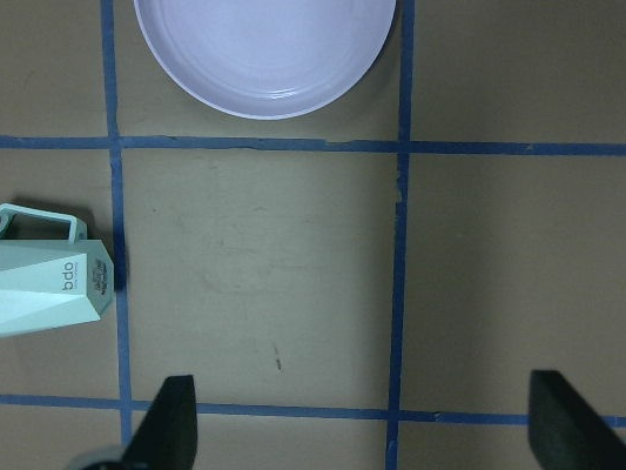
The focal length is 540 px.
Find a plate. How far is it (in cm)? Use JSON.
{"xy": [264, 2], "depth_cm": 42.9}
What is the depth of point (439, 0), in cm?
42.8
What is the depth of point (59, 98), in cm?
45.1
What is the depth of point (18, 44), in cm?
44.5
